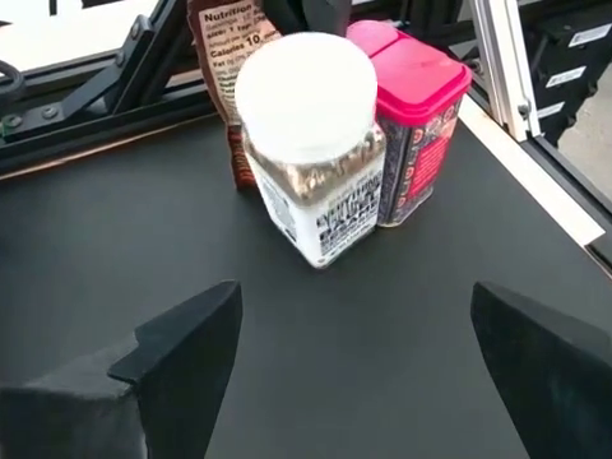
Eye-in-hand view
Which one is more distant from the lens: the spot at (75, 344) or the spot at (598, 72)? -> spot at (598, 72)
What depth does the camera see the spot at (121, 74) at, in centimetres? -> 24.5
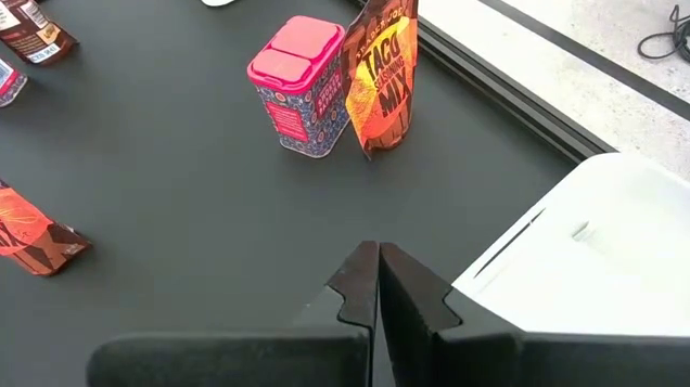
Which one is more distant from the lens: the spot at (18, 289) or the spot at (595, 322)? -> spot at (18, 289)
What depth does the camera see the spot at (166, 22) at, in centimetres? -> 41.2
